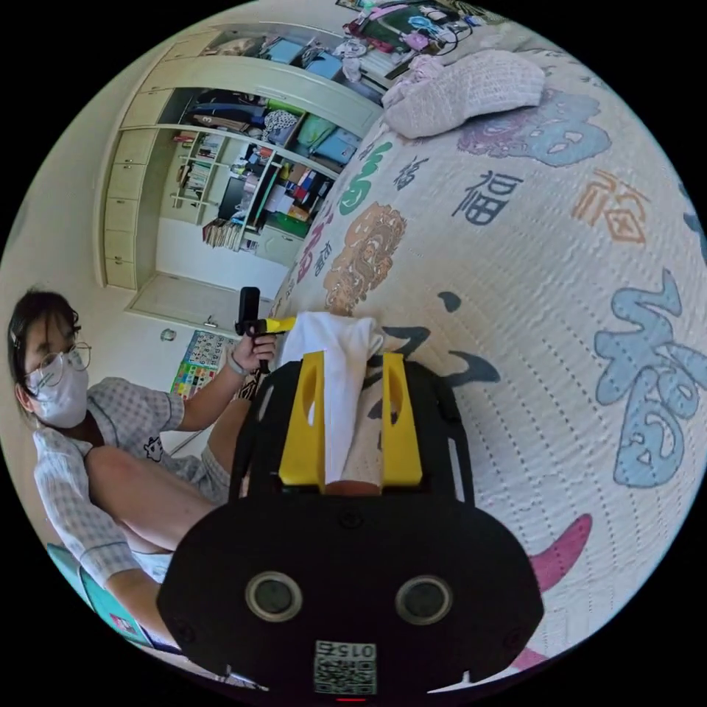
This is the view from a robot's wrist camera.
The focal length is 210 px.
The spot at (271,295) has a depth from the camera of 107.1 inches.
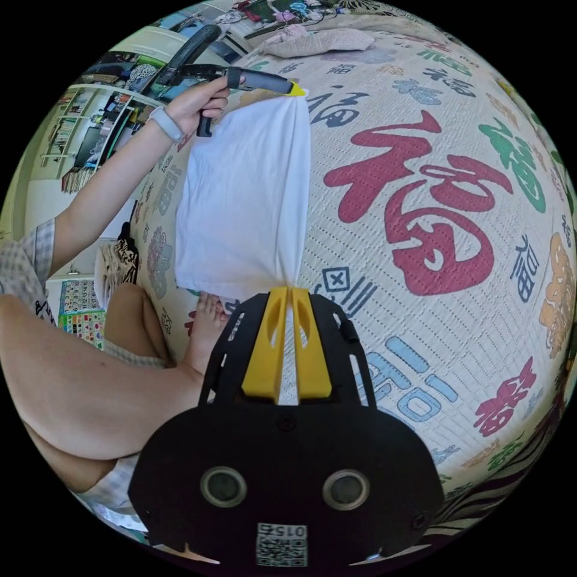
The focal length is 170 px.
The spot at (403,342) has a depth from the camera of 5.0 inches.
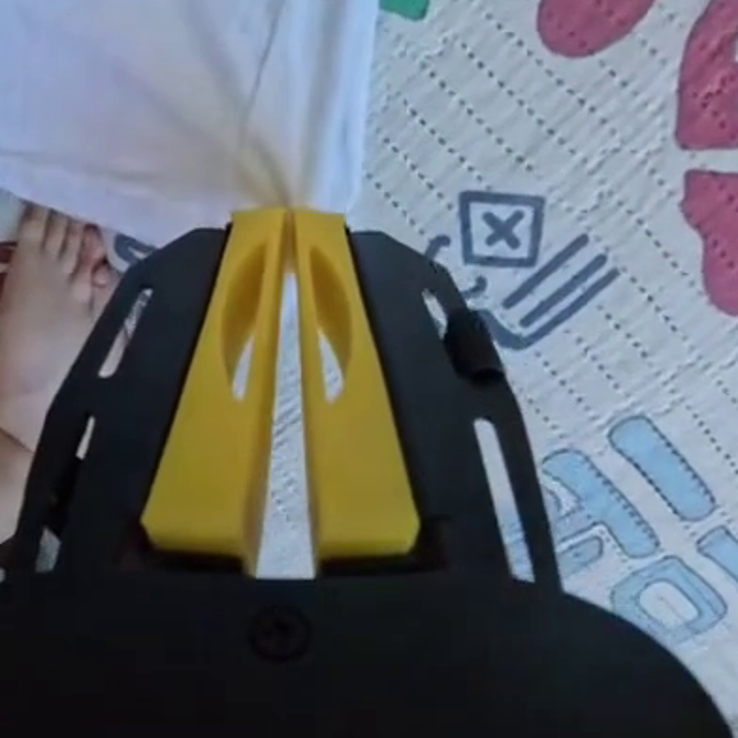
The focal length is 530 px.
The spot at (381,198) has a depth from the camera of 6.4 inches.
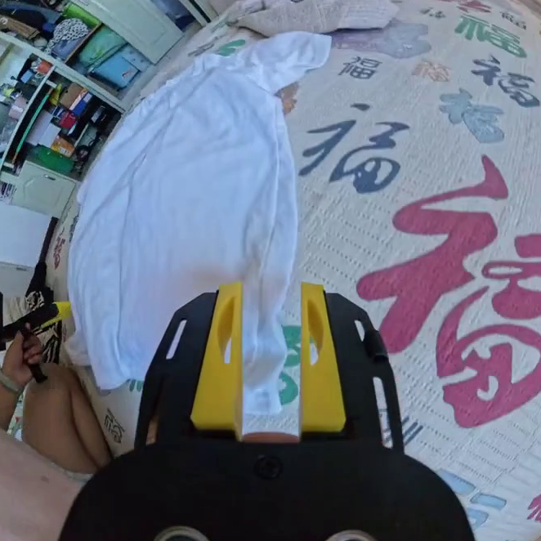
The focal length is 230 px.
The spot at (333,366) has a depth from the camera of 2.8 inches.
